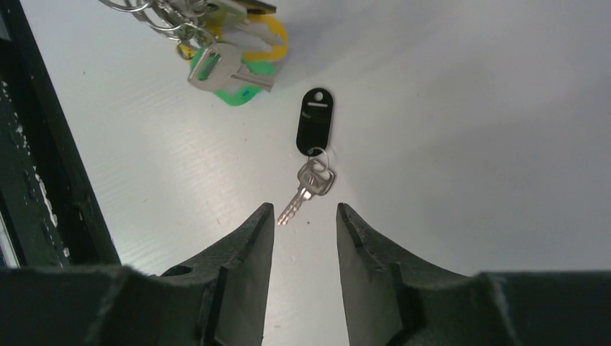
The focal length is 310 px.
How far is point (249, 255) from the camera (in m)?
0.085
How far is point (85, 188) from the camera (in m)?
0.261
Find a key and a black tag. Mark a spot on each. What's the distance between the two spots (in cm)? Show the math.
Key: pixel (315, 184), depth ≈ 21.7 cm
Black tag: pixel (317, 104), depth ≈ 21.7 cm
Gap across the image ≈ 5.6 cm
Depth gap = 21.7 - 21.7 = 0.0 cm
Straight-line distance = √(gap across the image² + depth gap²) = √(5.6² + 0.0²) = 5.6 cm
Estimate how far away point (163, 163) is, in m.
0.238
